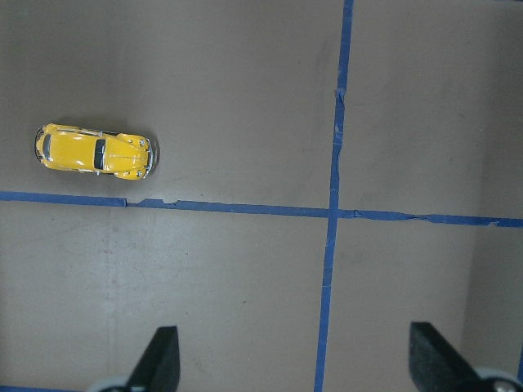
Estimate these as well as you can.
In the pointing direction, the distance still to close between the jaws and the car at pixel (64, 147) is 23.0cm.
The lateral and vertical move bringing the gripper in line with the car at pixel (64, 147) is 21.3cm to the left and 8.7cm up.
